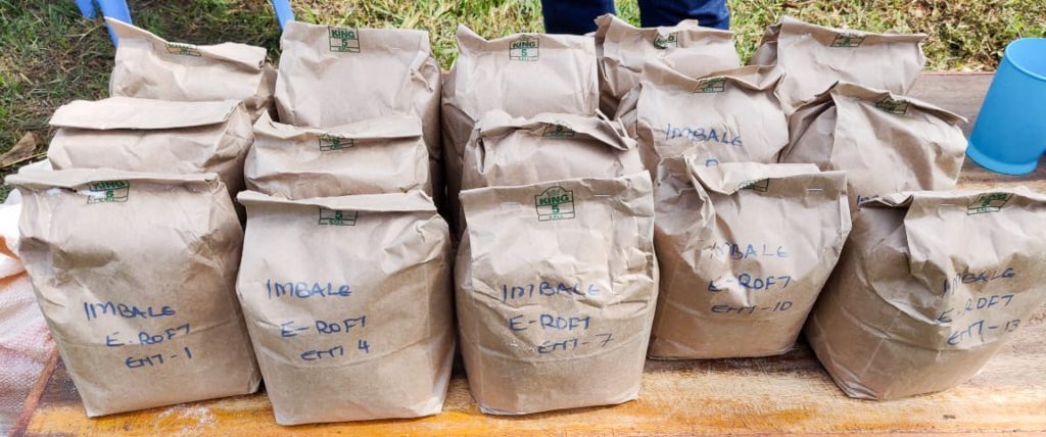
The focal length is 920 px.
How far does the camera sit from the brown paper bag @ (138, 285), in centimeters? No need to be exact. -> The depth is 70 centimeters.
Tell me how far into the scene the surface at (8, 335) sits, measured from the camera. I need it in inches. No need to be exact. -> Looks like 37 inches.
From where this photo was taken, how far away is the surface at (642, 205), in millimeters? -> I'd say 714 millimeters.
